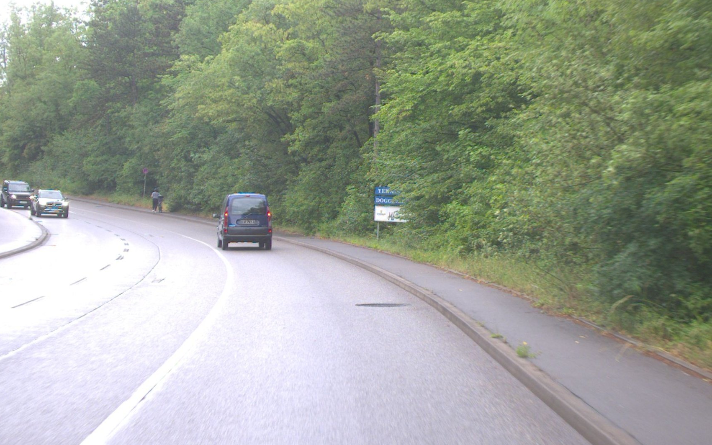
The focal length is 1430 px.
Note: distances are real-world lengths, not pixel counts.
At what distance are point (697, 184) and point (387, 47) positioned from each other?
37.4 m

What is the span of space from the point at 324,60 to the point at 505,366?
44.2 metres

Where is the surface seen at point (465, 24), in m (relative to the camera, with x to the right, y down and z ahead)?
(2.77, -4.99, 36.44)

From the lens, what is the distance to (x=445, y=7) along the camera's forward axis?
133 ft

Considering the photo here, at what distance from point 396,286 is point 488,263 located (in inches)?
90.5

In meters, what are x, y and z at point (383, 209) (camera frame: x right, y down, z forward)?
(0.99, -0.46, 51.13)

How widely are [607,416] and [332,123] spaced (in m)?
47.7

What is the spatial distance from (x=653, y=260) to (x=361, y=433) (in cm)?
658

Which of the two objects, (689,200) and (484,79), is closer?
(689,200)

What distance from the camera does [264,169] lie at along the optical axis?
74.4 metres

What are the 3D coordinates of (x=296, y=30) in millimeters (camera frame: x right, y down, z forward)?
(-2513, -8021, 60284)

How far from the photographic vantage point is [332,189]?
59.4m

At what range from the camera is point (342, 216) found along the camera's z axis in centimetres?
5573

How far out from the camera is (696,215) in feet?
47.5

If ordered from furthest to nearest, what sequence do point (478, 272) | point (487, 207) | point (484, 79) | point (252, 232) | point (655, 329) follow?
point (252, 232) > point (484, 79) > point (487, 207) > point (478, 272) > point (655, 329)

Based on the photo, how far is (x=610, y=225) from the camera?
16285mm

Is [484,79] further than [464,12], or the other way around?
[464,12]

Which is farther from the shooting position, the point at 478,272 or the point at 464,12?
the point at 464,12

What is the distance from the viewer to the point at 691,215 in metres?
14.5

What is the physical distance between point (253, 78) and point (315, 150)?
6497 millimetres

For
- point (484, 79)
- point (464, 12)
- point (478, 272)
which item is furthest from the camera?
point (464, 12)

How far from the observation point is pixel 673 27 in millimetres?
18458

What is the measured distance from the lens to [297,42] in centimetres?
5736
